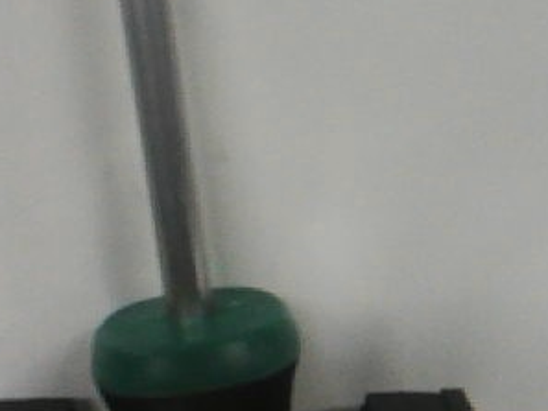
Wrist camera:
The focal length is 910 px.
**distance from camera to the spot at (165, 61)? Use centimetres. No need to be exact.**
11 cm from the camera.

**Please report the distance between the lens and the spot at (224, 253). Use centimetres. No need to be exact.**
The spot at (224, 253) sits about 13 cm away.

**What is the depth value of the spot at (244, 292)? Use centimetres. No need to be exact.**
The camera is 12 cm from the spot at (244, 292).

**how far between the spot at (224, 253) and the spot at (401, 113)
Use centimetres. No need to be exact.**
3 cm

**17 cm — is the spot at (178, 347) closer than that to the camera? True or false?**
true

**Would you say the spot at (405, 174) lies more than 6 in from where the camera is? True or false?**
false

